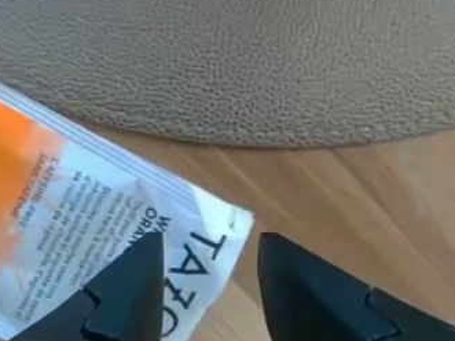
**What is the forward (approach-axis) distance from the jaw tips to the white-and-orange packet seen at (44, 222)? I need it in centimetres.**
1.8cm

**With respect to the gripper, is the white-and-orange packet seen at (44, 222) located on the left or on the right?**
left

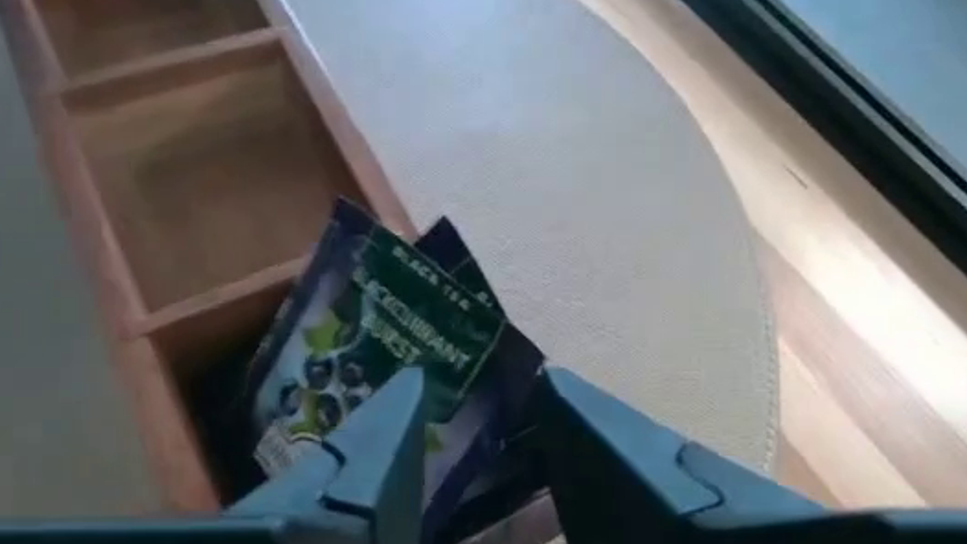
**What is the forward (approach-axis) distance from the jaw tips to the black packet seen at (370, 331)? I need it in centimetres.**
1.6cm

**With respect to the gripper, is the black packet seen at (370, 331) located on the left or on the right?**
left

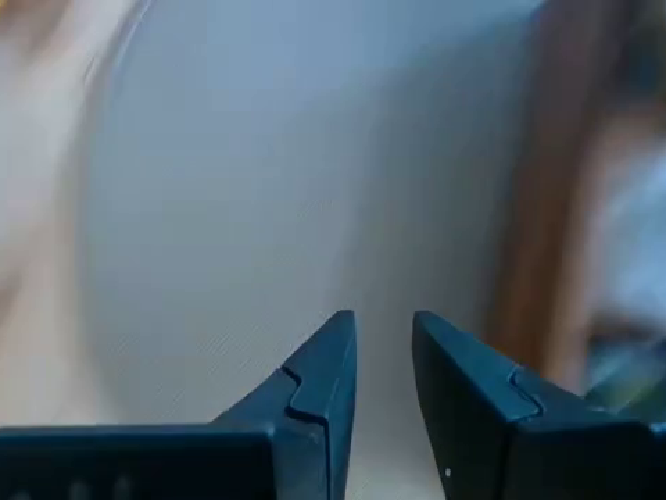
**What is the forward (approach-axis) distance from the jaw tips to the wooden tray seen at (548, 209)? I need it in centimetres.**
7.7cm

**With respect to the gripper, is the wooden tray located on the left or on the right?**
right

